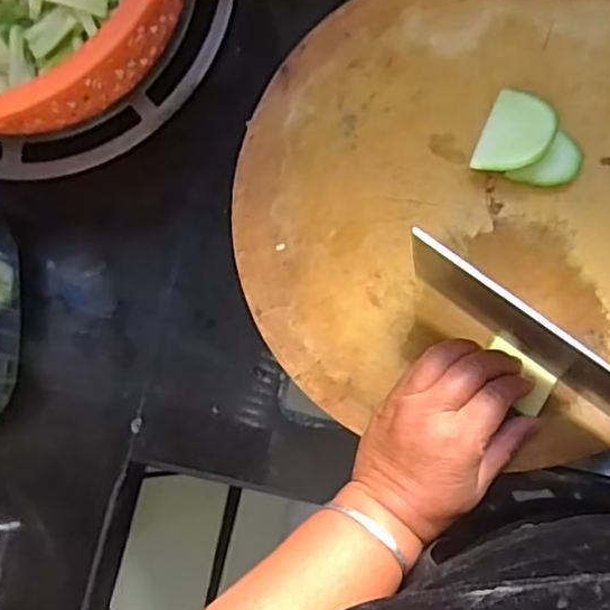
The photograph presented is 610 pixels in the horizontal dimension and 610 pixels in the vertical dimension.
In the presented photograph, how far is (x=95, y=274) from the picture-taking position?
1.915 feet

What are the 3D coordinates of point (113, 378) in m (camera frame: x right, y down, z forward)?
(-0.144, 0.061, 0.556)

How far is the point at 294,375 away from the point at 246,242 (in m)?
0.099

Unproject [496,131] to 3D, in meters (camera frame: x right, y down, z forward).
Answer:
(0.128, -0.112, 0.445)

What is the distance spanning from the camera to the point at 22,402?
569mm

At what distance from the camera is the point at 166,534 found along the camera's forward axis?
0.805 metres

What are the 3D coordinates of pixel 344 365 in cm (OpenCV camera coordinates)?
(2.9, 4.2, 45.6)

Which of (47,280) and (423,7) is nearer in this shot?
(423,7)

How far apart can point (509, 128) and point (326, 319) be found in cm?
17.4

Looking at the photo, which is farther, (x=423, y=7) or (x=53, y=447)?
(x=53, y=447)

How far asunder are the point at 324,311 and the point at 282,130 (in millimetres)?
132

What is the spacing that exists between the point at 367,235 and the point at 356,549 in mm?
213

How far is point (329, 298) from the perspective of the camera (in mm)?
467

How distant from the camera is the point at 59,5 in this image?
0.557 meters

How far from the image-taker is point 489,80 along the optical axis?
1.539 feet

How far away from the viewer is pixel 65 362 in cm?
56.8

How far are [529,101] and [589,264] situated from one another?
4.43 inches

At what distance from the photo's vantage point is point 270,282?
0.479 metres

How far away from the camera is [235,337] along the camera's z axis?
539mm

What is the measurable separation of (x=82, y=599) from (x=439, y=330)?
0.336 m
